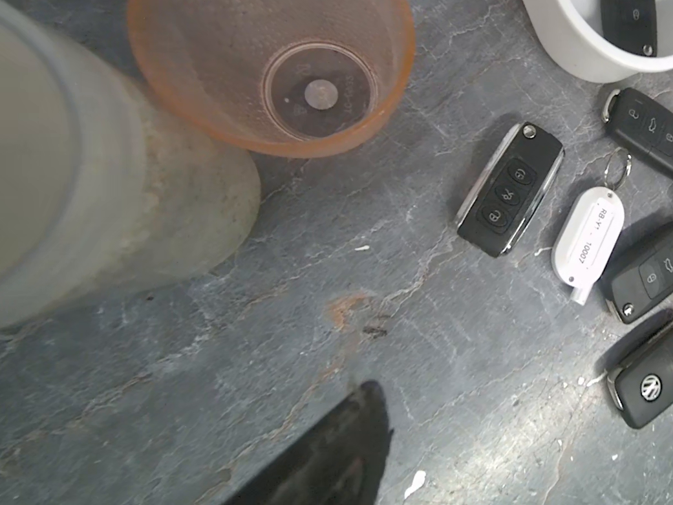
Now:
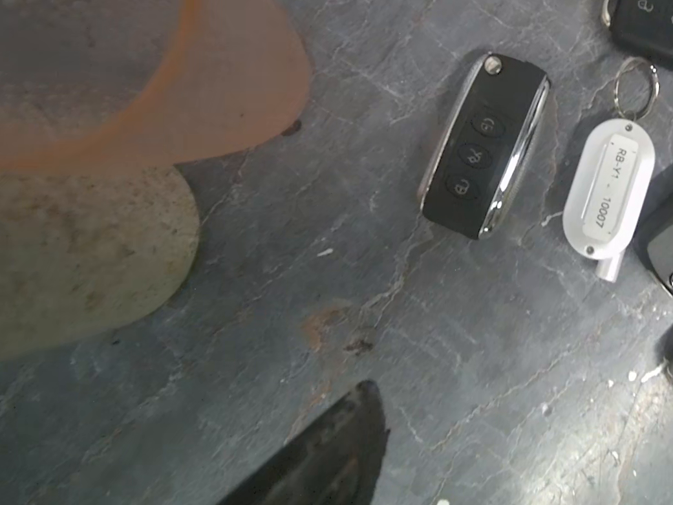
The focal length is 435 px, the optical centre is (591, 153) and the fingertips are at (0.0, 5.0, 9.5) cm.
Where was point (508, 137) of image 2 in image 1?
[533, 186]
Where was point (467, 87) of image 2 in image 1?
[506, 142]
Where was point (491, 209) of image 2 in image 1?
[512, 237]
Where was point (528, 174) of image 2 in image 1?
[534, 215]
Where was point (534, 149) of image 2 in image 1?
[543, 198]
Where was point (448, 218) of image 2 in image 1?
[477, 238]
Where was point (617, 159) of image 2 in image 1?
[600, 216]
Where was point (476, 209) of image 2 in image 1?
[502, 235]
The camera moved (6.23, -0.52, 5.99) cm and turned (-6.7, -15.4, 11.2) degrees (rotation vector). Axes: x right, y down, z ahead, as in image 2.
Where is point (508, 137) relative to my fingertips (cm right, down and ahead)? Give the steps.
Match in image 1: (533, 186)
Lens distortion: small
With the camera's turn undone = (533, 186) rotated by (6.7, 15.4, -11.2) degrees = (653, 134)
Shift in x = 653 − 508 = 145 px
Pixels from centre = 653 − 591 = 62 px
Depth = (focal length × move right − pixels from centre × move ahead) ÷ shift = (435 × 6.23 − 62 × 5.99) ÷ 145 = (2710.05 − 371.38) ÷ 145 = 2338.67 ÷ 145 = 16.1 cm
Right of the camera = (x − centre x) × depth ÷ focal length = (508 − 591) × 16.1 ÷ 435 = -3.1 cm
Down from the camera = (y − centre y) × depth ÷ focal length = (137 − 153) × 16.1 ÷ 435 = -0.6 cm
From the fingertips = (right, down, depth) − fingertips = (-3.1, -0.6, 16.1) − (0.0, 5.0, 9.5) = (-3.1, -5.6, 6.6) cm
Is that point where the fingertips would close? no
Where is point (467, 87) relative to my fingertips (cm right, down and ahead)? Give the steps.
Match in image 1: (506, 142)
Lens distortion: small
With the camera's turn undone = (506, 142) rotated by (6.7, 15.4, -11.2) degrees = (618, 97)
Shift in x = 618 − 467 = 151 px
Pixels from centre = 618 − 591 = 27 px
Depth = (focal length × move right − pixels from centre × move ahead) ÷ shift = (435 × 6.23 − 27 × 5.99) ÷ 151 = (2710.05 − 161.73) ÷ 151 = 2548.32 ÷ 151 = 16.9 cm
Right of the camera ≈ -4.8 cm
Down from the camera ≈ -2.4 cm
From the fingertips = (right, down, depth) − fingertips = (-4.8, -2.4, 16.9) − (0.0, 5.0, 9.5) = (-4.8, -7.4, 7.4) cm
Is that point where the fingertips would close? no
